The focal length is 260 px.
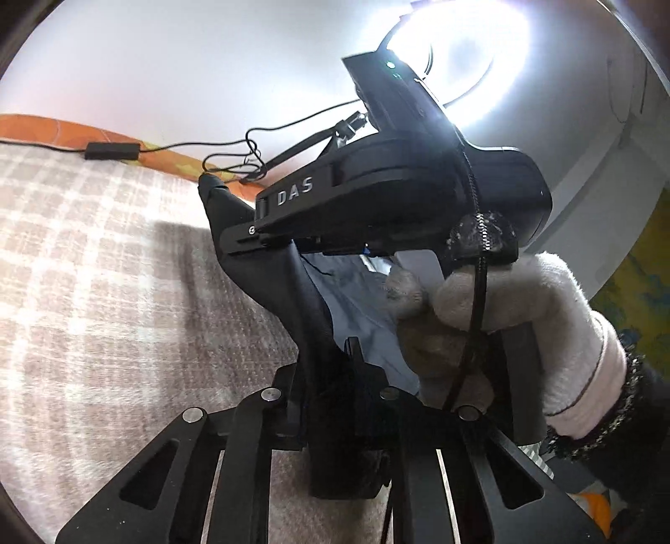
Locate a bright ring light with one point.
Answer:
[460, 62]

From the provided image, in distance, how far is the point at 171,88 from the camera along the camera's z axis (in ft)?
0.597

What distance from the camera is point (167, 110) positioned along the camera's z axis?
0.667 feet
